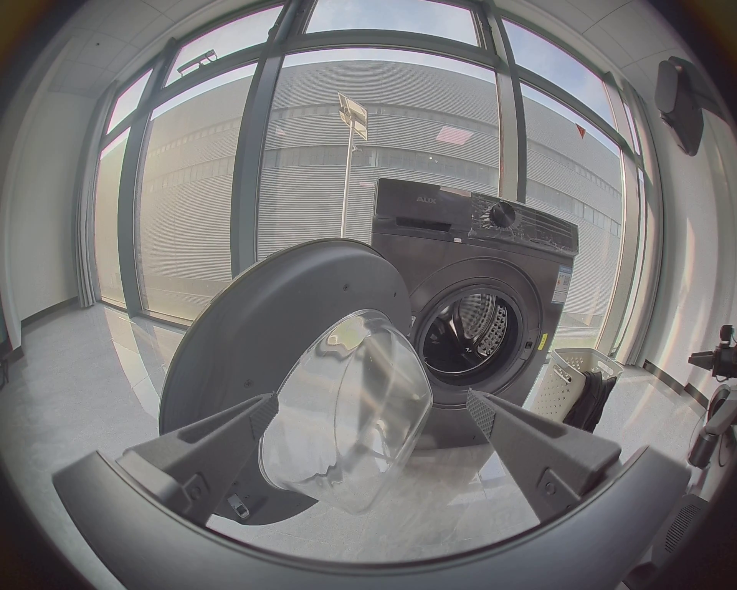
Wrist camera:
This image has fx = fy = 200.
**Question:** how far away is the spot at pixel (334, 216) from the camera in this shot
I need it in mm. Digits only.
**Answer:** 1056

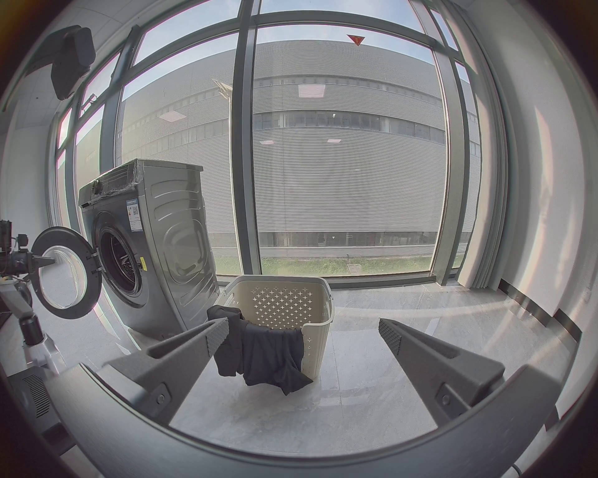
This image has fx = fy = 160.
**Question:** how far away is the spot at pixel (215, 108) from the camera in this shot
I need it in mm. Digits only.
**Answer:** 833

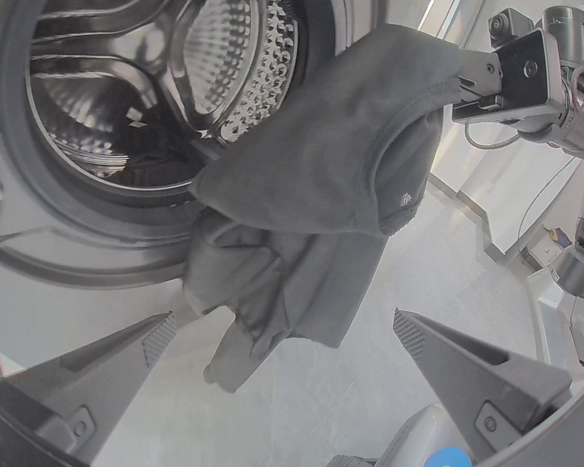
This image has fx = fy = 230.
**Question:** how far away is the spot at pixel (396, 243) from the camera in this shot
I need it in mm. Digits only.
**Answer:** 1064

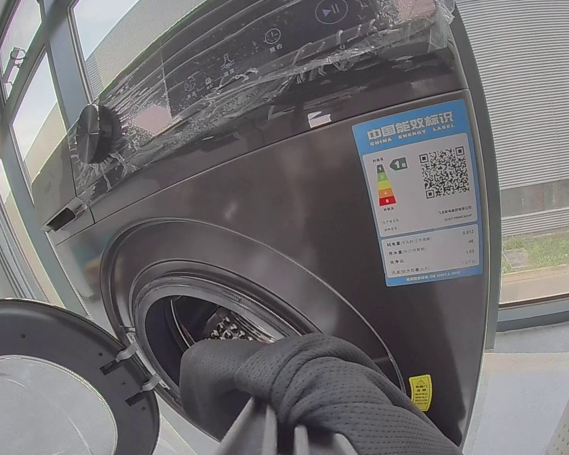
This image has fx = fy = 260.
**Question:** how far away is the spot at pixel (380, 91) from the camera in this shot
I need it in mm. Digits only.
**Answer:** 137

